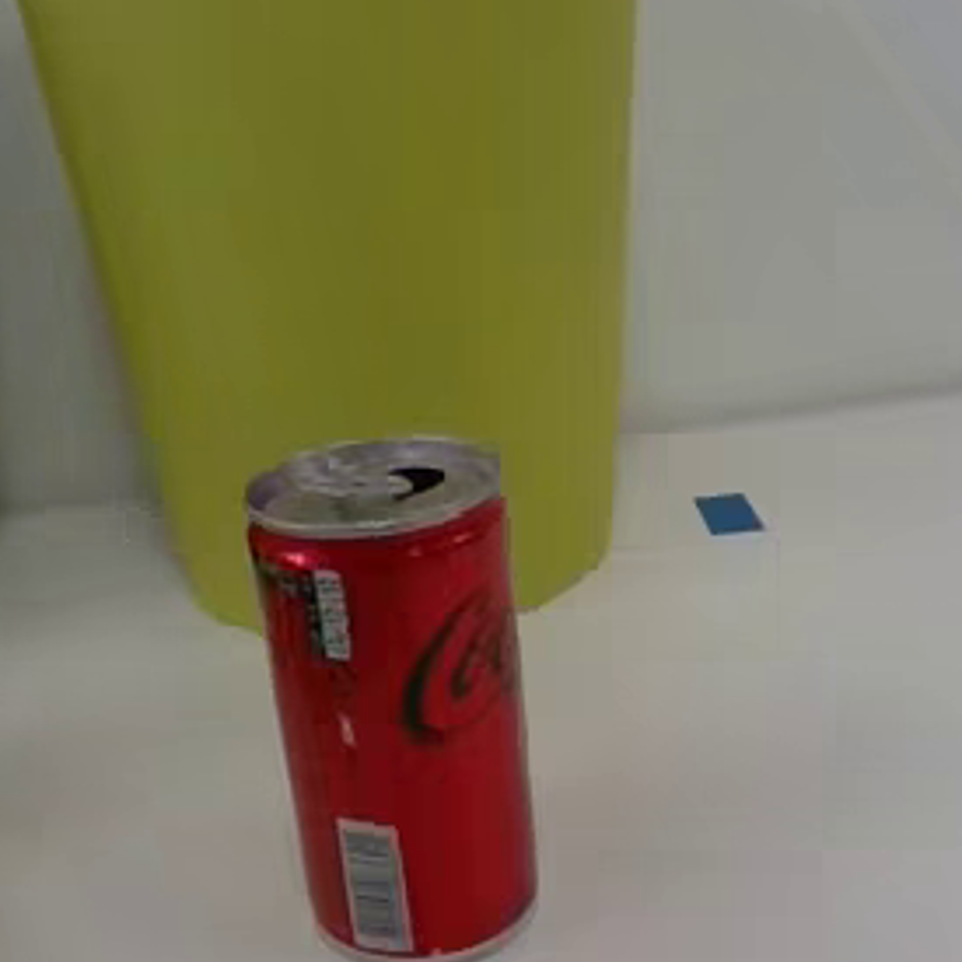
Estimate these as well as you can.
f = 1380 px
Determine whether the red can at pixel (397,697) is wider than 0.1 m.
Nope.
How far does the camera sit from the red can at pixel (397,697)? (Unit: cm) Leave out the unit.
26.3
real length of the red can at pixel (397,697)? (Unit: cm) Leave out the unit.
11.0
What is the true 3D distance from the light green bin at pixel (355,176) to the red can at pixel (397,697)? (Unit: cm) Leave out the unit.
17.4
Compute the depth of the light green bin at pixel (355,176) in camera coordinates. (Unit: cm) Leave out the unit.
37.2
